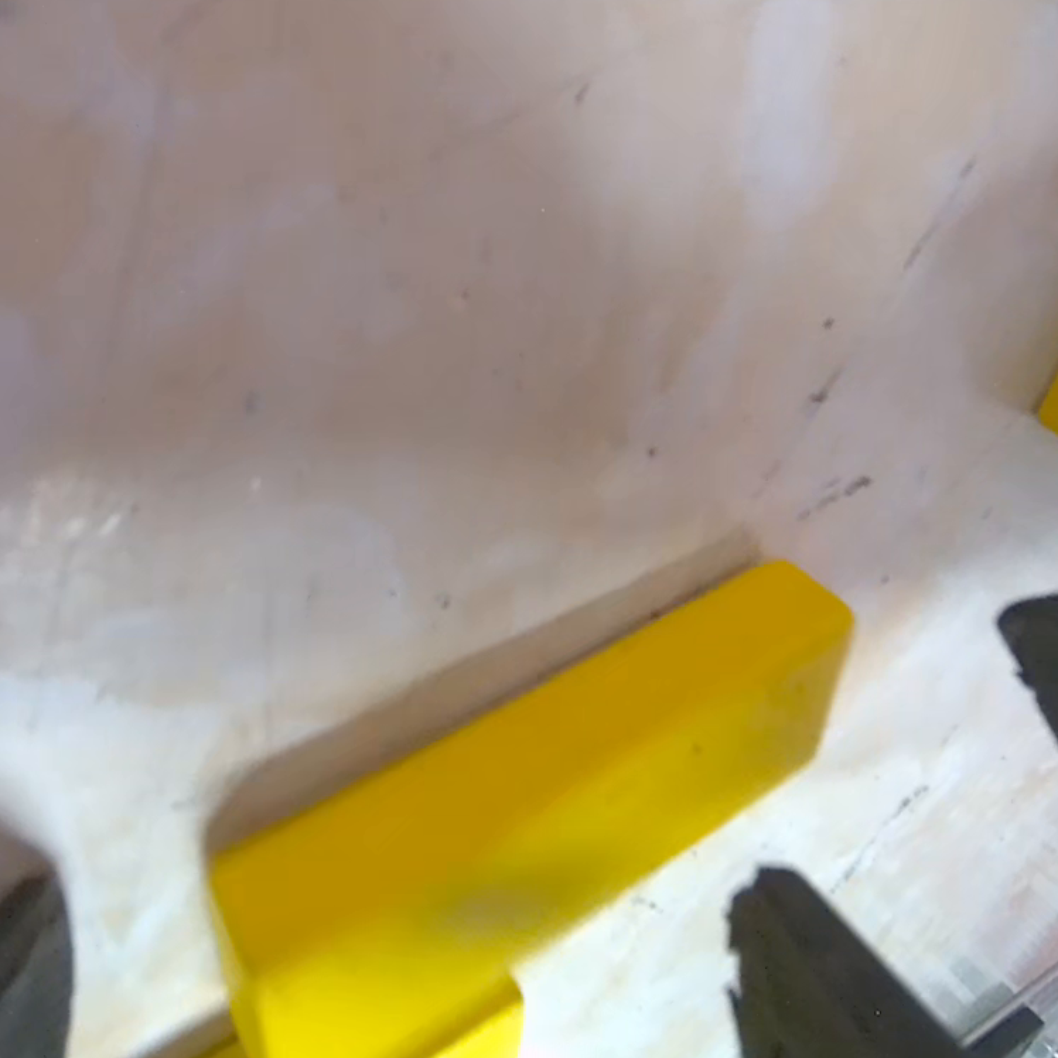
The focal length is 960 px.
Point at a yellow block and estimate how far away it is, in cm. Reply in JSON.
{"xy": [384, 901], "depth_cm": 9.3}
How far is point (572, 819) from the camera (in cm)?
10.3
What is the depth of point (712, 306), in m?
0.10
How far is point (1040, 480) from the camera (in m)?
0.16
